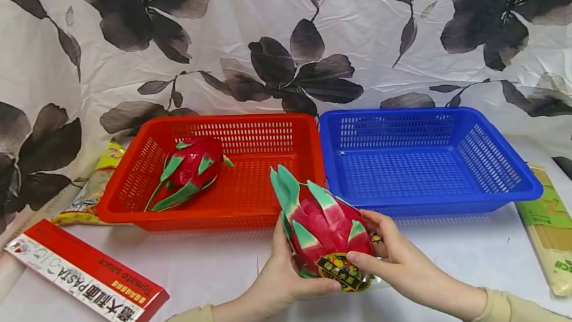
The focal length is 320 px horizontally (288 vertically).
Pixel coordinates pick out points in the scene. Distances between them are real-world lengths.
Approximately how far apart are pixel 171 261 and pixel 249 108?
1.211ft

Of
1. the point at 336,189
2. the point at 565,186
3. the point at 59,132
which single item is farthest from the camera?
the point at 565,186

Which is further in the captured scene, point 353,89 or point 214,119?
point 214,119

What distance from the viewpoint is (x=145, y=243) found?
0.587m

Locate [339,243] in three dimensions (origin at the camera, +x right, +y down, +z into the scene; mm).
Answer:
(61, 103, 371)

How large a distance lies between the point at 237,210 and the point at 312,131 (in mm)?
216

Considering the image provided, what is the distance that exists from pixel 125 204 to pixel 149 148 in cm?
13.8

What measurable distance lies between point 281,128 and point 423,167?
0.320 meters

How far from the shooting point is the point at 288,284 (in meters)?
0.370

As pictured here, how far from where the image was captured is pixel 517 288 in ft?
1.631

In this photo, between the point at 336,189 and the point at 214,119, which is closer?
the point at 336,189

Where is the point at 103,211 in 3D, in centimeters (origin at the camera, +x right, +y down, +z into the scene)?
(-27.5, 8.3, 51.5)

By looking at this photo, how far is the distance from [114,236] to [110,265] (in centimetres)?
8.5

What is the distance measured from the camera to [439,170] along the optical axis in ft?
2.188

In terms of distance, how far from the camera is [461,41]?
1.737ft

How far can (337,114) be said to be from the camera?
2.208 feet

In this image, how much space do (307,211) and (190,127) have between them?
41.7 cm

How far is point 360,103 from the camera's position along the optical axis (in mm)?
656

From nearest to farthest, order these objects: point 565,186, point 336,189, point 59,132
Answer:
point 336,189
point 59,132
point 565,186

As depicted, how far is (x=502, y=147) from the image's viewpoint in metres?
0.578

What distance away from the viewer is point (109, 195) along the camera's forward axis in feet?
1.742

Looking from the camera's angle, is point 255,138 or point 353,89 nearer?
point 353,89

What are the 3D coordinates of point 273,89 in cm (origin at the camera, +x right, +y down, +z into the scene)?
(-2.7, -17.0, 67.0)
